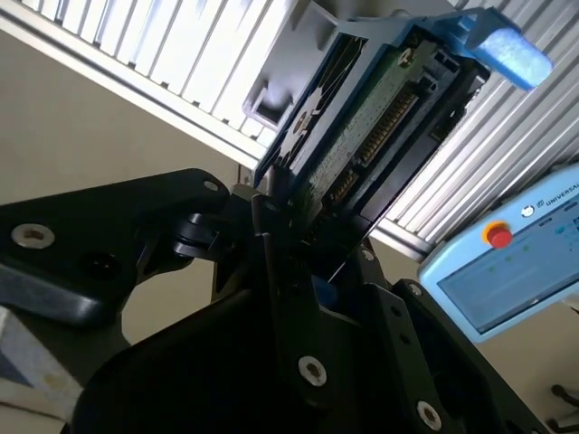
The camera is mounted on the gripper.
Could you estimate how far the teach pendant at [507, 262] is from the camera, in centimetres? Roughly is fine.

52cm

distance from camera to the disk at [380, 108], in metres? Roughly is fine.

0.11m

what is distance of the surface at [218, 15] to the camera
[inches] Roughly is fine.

15in

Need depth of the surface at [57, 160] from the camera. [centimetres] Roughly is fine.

132cm

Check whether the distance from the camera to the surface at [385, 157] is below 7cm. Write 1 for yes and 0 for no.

0

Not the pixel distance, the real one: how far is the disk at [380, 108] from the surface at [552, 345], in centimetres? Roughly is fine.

239cm

